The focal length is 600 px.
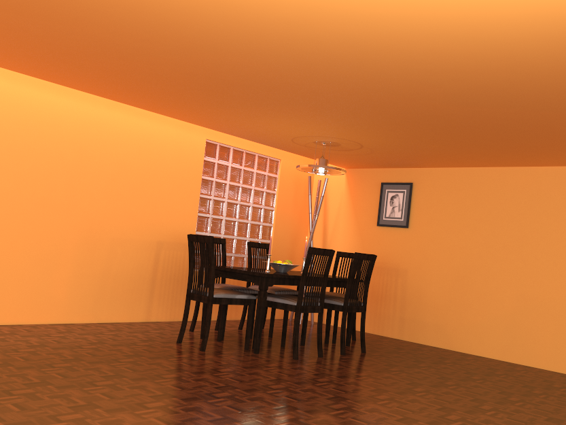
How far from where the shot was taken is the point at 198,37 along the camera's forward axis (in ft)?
9.42

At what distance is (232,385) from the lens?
10.6 ft

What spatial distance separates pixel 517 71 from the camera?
2889 mm

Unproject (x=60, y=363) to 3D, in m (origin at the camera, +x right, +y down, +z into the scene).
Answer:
(-1.23, 0.84, 3.29)

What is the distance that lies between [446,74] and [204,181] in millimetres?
3098

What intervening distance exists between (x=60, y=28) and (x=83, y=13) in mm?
307

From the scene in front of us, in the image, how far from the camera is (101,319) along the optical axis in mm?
4891

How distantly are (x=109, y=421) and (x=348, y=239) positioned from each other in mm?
4399

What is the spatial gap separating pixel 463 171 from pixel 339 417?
352cm

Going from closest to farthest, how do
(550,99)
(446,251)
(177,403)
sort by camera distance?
(177,403), (550,99), (446,251)

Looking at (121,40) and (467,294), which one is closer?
(121,40)

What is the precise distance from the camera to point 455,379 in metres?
4.17

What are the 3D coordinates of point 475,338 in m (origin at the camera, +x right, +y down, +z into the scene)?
(1.75, 1.14, 5.48)

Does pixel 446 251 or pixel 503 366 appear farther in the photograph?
pixel 446 251

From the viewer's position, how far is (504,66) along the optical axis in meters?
2.85

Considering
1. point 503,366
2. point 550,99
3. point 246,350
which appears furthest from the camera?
point 503,366

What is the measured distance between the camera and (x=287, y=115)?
4.34 metres

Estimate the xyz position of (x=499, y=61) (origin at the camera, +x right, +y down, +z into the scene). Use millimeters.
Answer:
(979, -683, 2784)

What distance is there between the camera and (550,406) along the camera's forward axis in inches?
142

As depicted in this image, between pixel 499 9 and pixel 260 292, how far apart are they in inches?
103

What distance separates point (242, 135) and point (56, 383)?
117 inches

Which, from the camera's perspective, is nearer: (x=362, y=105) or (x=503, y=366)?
(x=362, y=105)

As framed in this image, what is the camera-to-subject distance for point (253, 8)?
245 cm
